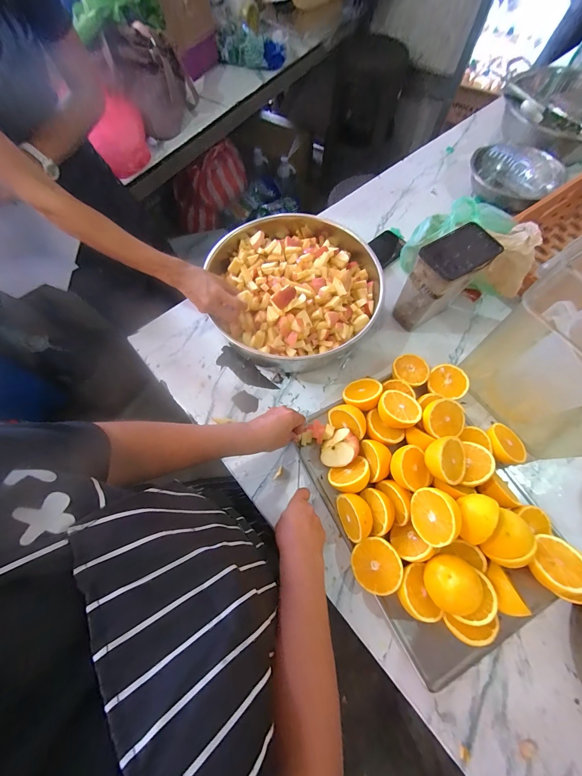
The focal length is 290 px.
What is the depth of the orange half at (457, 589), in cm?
43.1
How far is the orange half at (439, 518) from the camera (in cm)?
44.5
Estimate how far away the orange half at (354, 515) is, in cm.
48.9
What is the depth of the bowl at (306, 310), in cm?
64.1
